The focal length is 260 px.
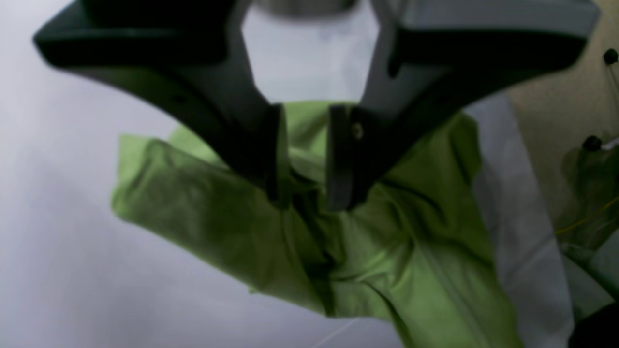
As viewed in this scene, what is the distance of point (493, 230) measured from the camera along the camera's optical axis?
0.28 m

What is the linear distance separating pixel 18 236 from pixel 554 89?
5.255 ft

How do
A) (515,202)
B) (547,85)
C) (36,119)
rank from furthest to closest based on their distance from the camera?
(547,85), (515,202), (36,119)

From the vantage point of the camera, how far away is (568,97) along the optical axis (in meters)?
1.11

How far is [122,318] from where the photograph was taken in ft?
0.78

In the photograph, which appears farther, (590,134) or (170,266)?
(590,134)

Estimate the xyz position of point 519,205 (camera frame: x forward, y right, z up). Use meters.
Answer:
(0.271, 0.216, -0.032)

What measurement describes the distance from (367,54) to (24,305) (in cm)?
37.0

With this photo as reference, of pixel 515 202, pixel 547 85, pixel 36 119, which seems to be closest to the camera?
pixel 36 119

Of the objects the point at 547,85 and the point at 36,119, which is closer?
the point at 36,119

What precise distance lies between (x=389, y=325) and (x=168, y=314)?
0.752 feet

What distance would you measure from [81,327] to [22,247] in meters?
0.09

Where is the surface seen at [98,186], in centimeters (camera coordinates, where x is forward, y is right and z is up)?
(20.7, -16.6, -1.0)

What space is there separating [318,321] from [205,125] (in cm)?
27.3

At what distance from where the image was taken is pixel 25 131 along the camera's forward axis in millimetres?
188

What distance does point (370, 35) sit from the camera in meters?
0.21

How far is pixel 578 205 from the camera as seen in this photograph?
124.6cm

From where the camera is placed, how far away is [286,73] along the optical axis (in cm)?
21.1

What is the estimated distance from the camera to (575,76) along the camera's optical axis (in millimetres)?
1098

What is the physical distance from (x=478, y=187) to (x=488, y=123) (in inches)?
2.47

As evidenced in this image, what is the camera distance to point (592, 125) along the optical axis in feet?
3.83

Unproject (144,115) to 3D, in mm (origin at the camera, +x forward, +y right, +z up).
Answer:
(200, -126, 45)

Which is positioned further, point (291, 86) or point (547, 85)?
point (547, 85)
